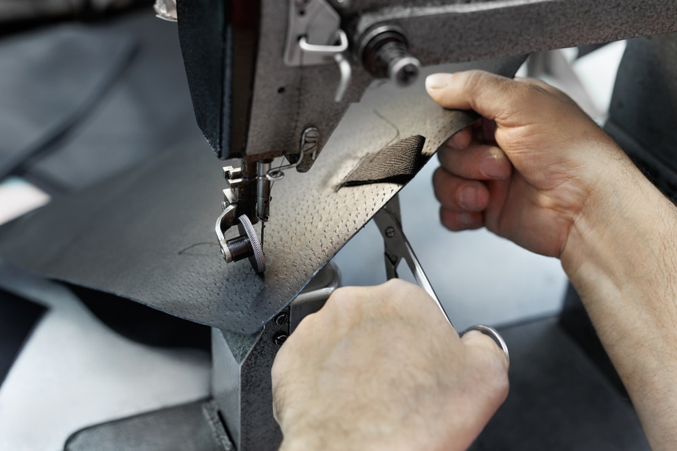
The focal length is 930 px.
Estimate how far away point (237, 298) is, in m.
0.53
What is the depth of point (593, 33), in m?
0.52
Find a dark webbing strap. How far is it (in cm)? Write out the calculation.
Pixel: (389, 164)
Endpoints: (340, 185), (422, 149)
Size in the image = sqrt((422 - 340)^2 + (185 - 149)^2) = 90 px
Physical size: about 5.5 cm
Depth = focal length * physical size / size in the image = 930 * 5.5 / 90 = 56.8 cm
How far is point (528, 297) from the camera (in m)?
0.72
